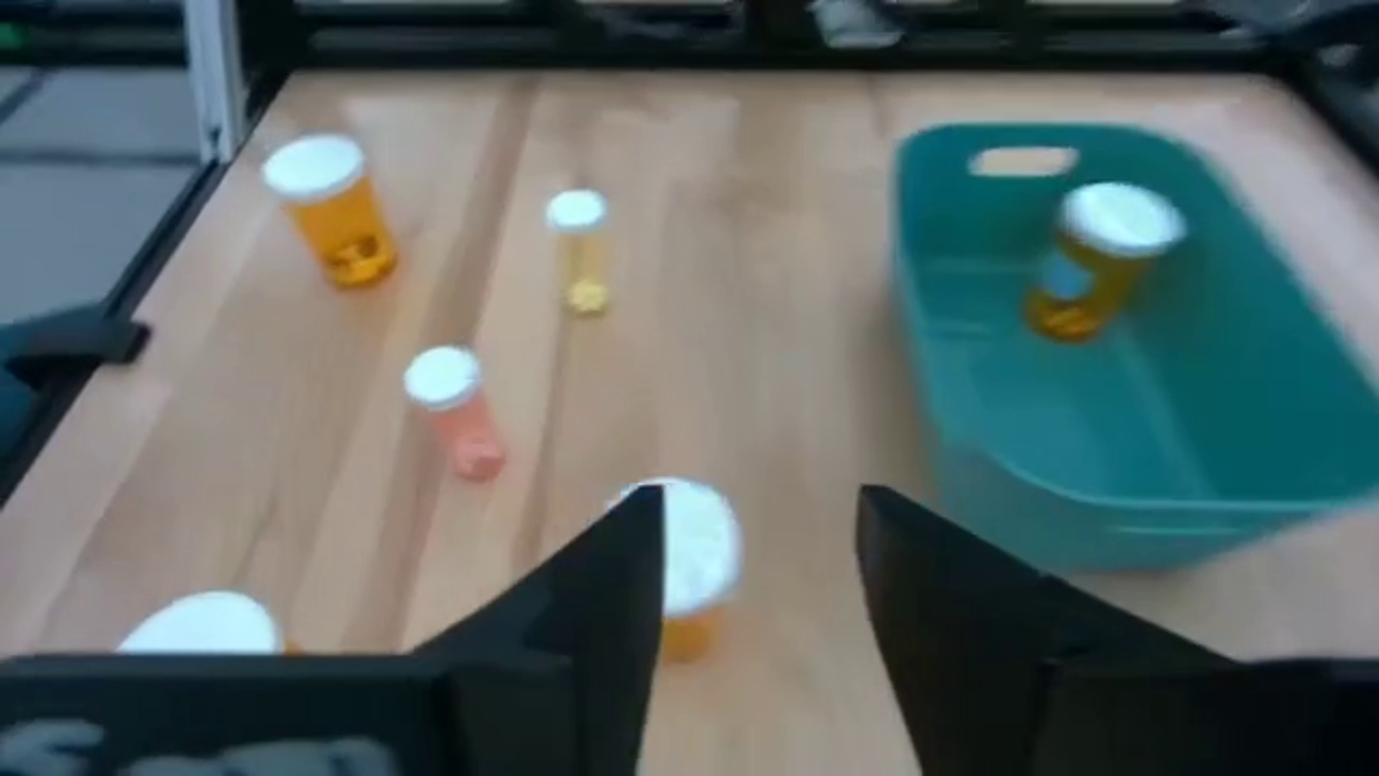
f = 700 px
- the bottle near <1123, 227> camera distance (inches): 11.8
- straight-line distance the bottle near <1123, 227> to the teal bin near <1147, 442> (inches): 3.8
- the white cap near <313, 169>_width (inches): 1.9
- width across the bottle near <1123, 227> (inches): 1.7
